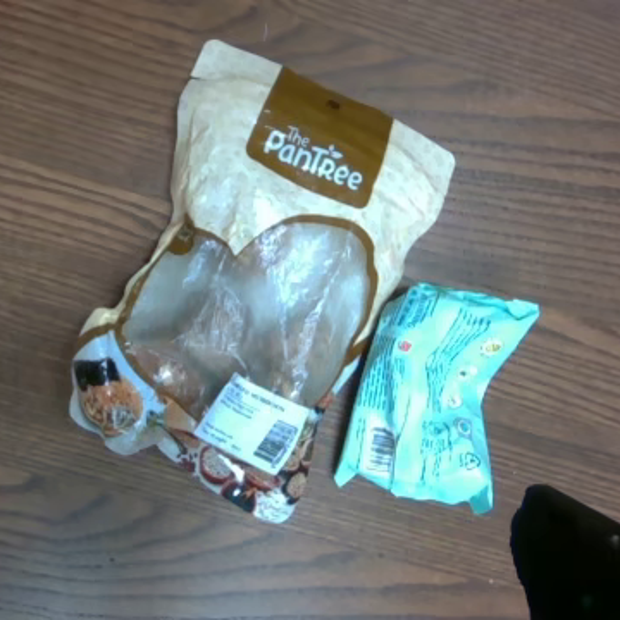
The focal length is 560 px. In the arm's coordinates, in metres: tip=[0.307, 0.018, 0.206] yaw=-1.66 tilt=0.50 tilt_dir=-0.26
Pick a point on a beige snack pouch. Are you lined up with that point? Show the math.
Beige snack pouch: at (214, 362)
Going straight down, the gripper lands at: (207, 392)
Offset right in the image ≈ 0.003 m
Offset up in the image ≈ 0.014 m
Image right, in the arm's axes = (cos(yaw), sin(yaw)) = (cos(-1.66), sin(-1.66)) = (-0.089, -0.996)
Image up, in the arm's axes = (-sin(yaw), cos(yaw)) = (0.996, -0.089)
Move = offset right * image right + offset up * image up = 0.003 * (-0.089, -0.996) + 0.014 * (0.996, -0.089) = (0.014, -0.004) m
New position = tip + move = (0.307, 0.018) + (0.014, -0.004) = (0.321, 0.014) m
Length of the move = sqrt(0.014^2 + (-0.004)^2) = 0.015 m
Lined up (within 0.02 m)? 0.015 < 0.02, so yes
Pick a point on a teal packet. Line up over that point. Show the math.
Teal packet: at (452, 333)
Going straight down, the gripper lands at: (207, 392)
Offset right in the image ≈ 0.124 m
Offset up in the image ≈ 0.030 m
Image right, in the arm's axes = (cos(yaw), sin(yaw)) = (cos(-1.66), sin(-1.66)) = (-0.089, -0.996)
Image up, in the arm's axes = (-sin(yaw), cos(yaw)) = (0.996, -0.089)
Move = offset right * image right + offset up * image up = 0.124 * (-0.089, -0.996) + 0.030 * (0.996, -0.089) = (0.019, -0.126) m
New position = tip + move = (0.307, 0.018) + (0.019, -0.126) = (0.326, -0.108) m
Length of the move = sqrt(0.019^2 + (-0.126)^2) = 0.127 m
Lined up before moving (within 0.02 m)? 0.127 >= 0.02, so no
